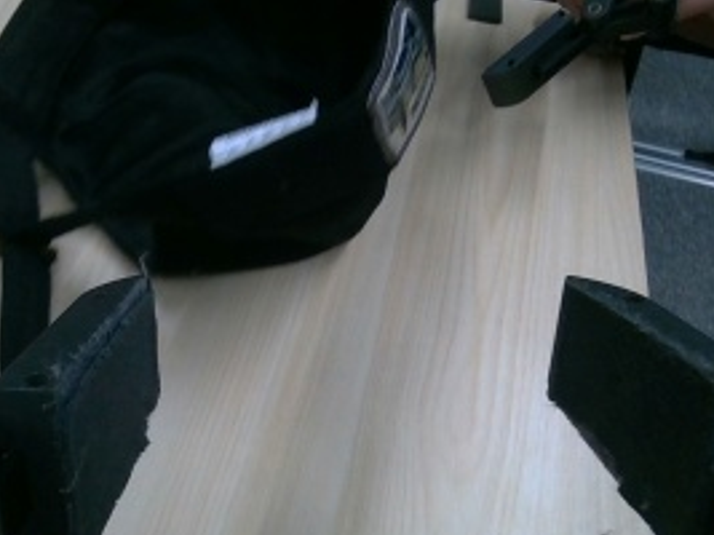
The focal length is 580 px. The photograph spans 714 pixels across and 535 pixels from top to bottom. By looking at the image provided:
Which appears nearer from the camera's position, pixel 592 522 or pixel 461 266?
pixel 592 522

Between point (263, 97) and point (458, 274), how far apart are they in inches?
4.87

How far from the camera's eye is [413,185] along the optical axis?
0.894 feet

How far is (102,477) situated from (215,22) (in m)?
0.253

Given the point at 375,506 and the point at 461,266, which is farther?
the point at 461,266

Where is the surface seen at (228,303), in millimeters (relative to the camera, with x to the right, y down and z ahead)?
(-50, 14, 221)

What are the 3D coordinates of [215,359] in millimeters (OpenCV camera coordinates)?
(-51, 33, 206)

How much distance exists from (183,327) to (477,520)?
12.1 centimetres

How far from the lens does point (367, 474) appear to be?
0.625 ft

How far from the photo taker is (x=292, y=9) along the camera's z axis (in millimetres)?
270

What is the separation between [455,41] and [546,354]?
20.4 cm

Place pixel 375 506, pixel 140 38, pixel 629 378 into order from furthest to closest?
pixel 140 38
pixel 375 506
pixel 629 378

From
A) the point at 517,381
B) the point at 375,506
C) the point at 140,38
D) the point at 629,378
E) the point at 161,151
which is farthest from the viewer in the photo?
the point at 140,38

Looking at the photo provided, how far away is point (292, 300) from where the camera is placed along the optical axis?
0.740 ft

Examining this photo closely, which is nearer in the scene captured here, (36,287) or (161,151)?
(36,287)

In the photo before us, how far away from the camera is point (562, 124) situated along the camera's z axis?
1.029ft

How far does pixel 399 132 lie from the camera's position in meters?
0.164

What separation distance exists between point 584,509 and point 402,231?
0.125m

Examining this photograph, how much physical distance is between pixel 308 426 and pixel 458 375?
0.059 m

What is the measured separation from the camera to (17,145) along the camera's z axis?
0.218 meters

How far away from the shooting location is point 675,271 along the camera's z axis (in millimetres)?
1181

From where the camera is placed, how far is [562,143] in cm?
30.5

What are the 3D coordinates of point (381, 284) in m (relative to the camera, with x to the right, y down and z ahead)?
(0.009, 0.007, 0.236)
